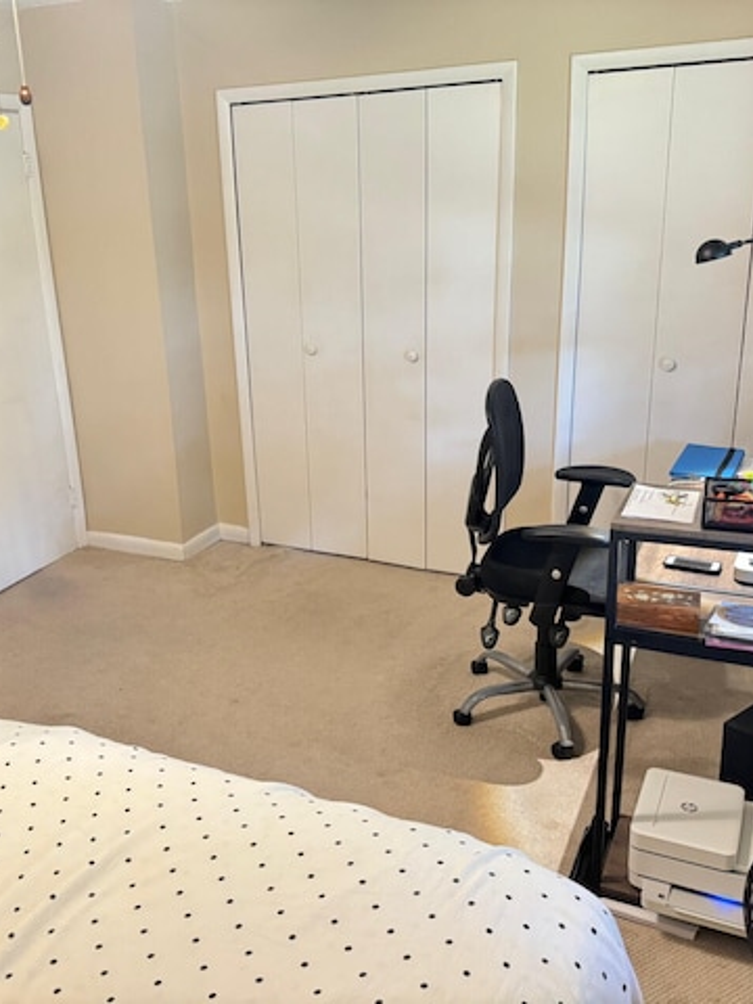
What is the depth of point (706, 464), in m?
2.68
